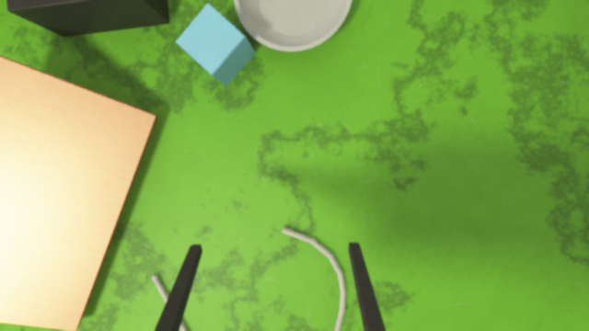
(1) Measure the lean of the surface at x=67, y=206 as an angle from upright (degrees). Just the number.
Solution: 66
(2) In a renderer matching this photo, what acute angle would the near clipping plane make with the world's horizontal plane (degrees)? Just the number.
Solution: 5
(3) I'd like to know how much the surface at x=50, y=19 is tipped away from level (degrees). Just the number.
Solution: 90
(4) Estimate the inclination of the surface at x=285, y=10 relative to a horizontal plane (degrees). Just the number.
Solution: 0
